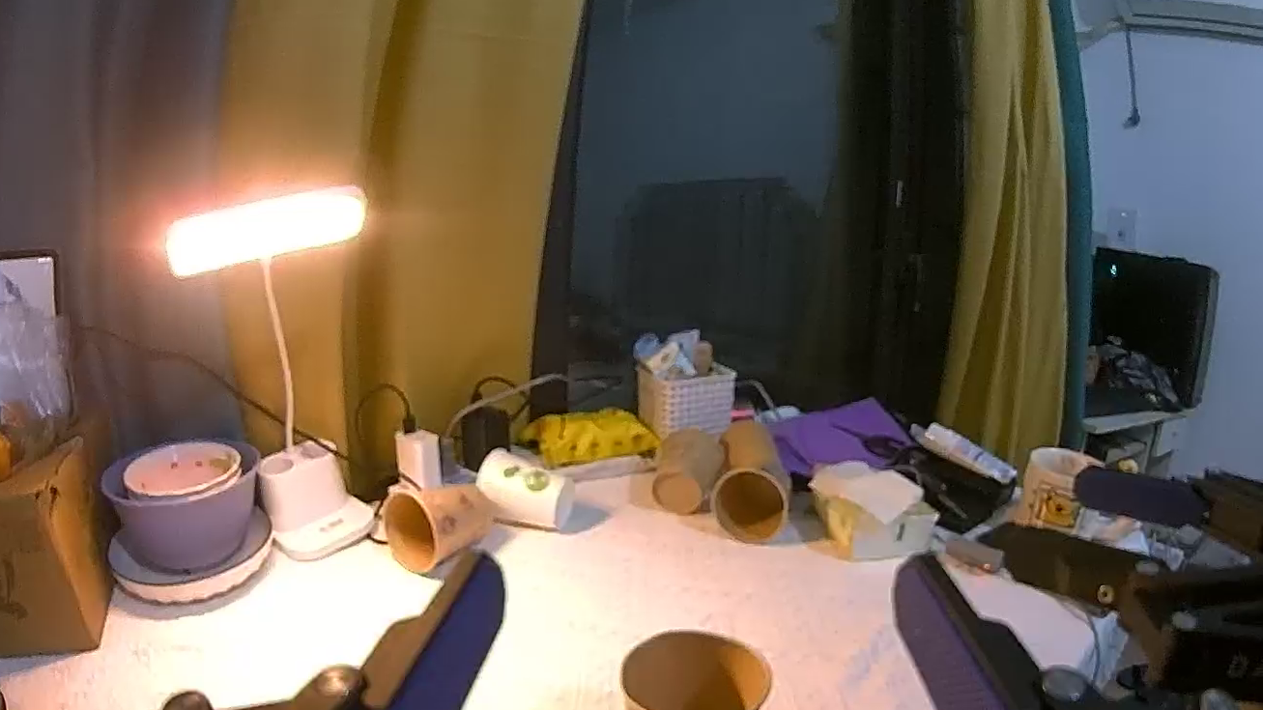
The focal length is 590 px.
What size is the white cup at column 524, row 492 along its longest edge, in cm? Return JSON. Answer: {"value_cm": 10}
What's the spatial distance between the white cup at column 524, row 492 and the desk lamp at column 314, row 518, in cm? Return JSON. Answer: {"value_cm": 21}
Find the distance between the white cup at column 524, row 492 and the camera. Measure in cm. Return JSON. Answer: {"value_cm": 54}
